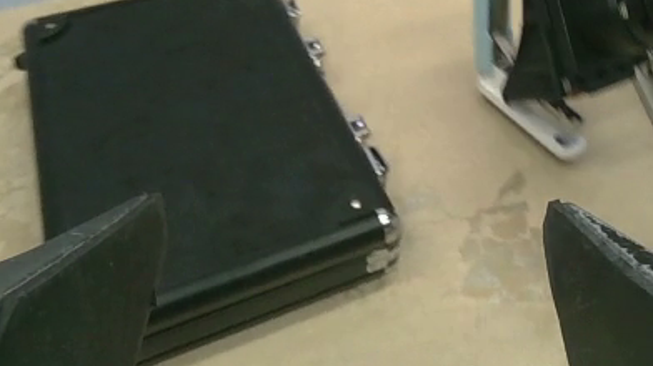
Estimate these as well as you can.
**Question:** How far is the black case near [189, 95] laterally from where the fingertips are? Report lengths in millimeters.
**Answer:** left: 135

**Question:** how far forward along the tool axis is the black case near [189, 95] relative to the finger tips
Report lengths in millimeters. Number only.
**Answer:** 236

